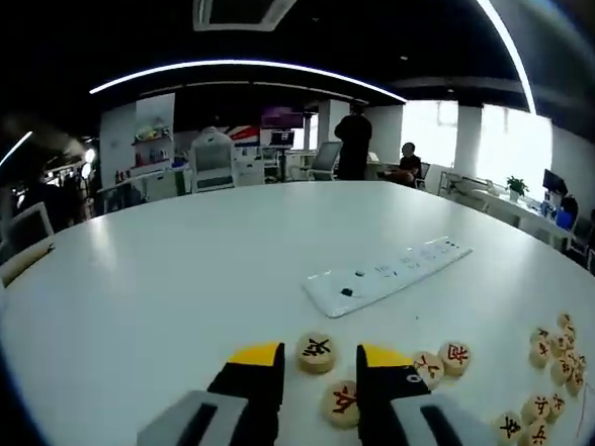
What depth would a depth sensor at the camera report for the white power strip at (x=385, y=277) (centimeters)?
20.6
I want the one farther from the camera, the spot at (x=160, y=118) or the spot at (x=475, y=271).
spot at (x=160, y=118)
I want to know how far the spot at (x=160, y=118) is from the white power strip at (x=385, y=277). I need it in centimeters.
398.3
Let me know the depth of the white table at (x=177, y=289). I need it in centimeters.
18.2
Tell me which of the spot at (x=321, y=93) and the spot at (x=362, y=288) sits nearer to the lens.
spot at (x=362, y=288)
